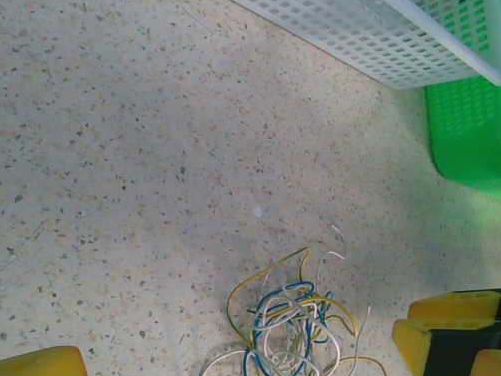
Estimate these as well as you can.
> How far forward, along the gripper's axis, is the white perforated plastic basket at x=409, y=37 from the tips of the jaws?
Close to 27.5 cm.
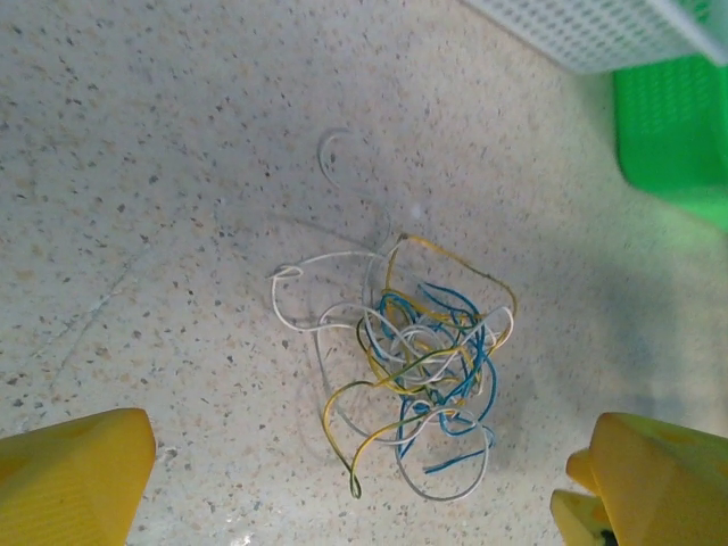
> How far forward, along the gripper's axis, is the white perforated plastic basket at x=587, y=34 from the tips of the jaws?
Close to 30.0 cm.
